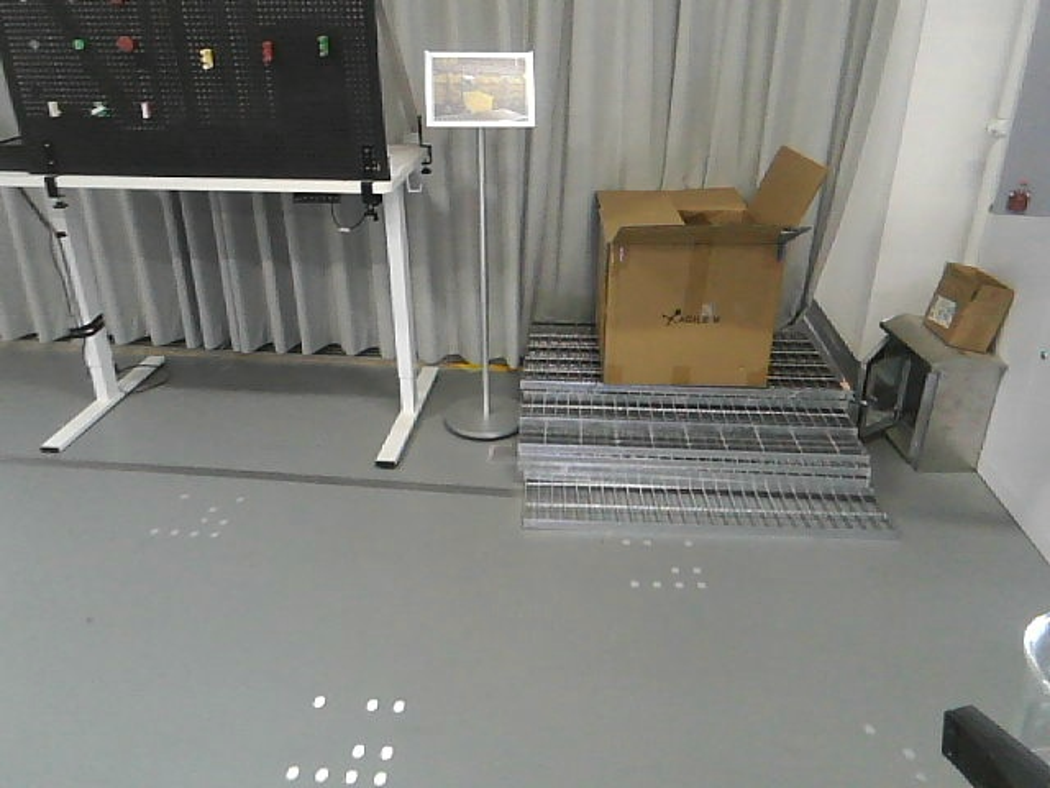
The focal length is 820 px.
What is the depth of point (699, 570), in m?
2.043
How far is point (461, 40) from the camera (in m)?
2.656
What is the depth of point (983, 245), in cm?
238.6
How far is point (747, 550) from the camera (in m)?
2.150
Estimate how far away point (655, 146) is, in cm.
282.0
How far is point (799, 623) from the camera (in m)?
1.907
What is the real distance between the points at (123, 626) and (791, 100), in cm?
251.8
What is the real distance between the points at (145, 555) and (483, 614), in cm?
91.8
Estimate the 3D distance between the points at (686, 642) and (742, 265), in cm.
106.4
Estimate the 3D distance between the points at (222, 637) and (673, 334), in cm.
143.9
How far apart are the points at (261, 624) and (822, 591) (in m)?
1.324
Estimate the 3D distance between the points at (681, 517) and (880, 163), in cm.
139.2
